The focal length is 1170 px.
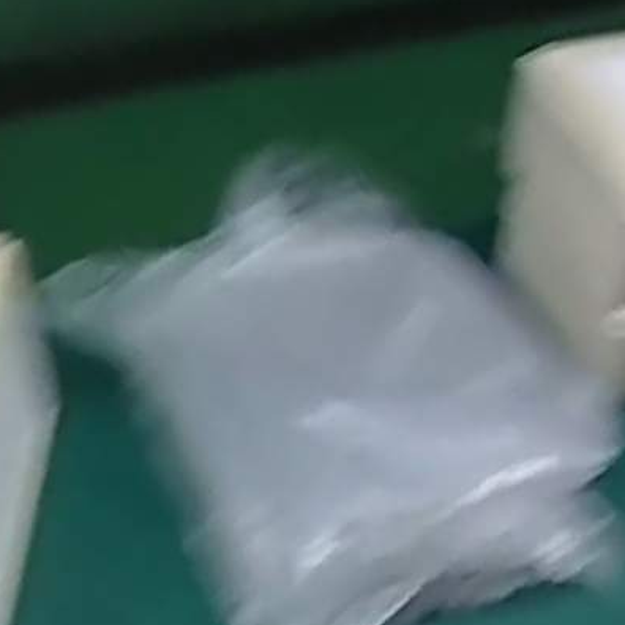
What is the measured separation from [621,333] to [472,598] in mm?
122

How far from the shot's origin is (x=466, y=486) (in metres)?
0.409

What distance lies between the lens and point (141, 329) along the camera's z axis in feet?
1.588

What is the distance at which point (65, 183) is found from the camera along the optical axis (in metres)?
0.667

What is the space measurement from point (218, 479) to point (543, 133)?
0.194m

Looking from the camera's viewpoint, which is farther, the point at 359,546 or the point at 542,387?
the point at 542,387

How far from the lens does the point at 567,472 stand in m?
0.417

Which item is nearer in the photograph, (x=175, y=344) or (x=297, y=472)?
(x=297, y=472)

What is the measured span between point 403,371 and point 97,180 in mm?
302

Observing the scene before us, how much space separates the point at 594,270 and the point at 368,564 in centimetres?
15.7

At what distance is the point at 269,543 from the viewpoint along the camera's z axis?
41.4 centimetres

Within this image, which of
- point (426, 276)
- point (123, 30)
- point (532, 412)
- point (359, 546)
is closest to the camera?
point (359, 546)

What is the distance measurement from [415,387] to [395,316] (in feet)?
0.123

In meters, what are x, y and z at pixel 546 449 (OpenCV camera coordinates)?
(0.082, 0.048, 0.421)

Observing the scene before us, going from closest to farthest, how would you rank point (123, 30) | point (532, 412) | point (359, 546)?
point (359, 546)
point (532, 412)
point (123, 30)

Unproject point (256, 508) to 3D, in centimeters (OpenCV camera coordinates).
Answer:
(-2.0, 7.0, 42.3)

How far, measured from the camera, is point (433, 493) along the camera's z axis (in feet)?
1.332

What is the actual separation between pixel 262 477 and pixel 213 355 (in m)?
0.058

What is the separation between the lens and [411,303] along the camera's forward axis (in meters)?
0.467

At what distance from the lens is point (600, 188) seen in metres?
0.450

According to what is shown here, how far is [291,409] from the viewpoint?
43.1 cm

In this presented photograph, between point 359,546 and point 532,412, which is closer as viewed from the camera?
point 359,546

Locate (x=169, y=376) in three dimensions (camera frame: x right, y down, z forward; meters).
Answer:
(-0.057, 0.026, 0.469)
